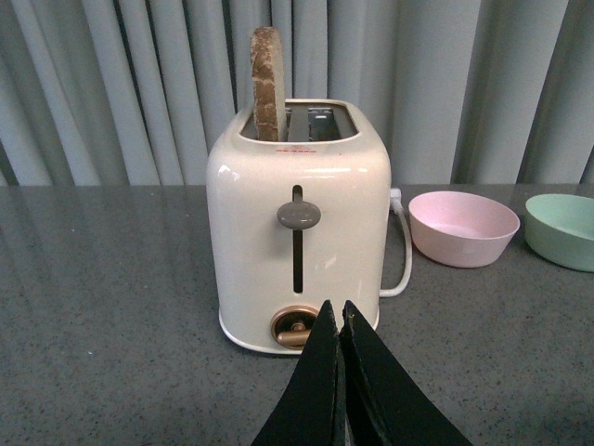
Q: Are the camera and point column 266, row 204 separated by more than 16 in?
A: No.
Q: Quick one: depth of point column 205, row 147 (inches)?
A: 23.2 in or so.
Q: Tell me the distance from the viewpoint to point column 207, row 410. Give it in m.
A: Somewhere near 0.255 m.
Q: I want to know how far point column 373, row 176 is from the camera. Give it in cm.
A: Point column 373, row 176 sits about 22.8 cm away.
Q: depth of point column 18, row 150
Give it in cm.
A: I'd estimate 59.1 cm.
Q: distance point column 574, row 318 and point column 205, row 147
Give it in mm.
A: It's about 518 mm.
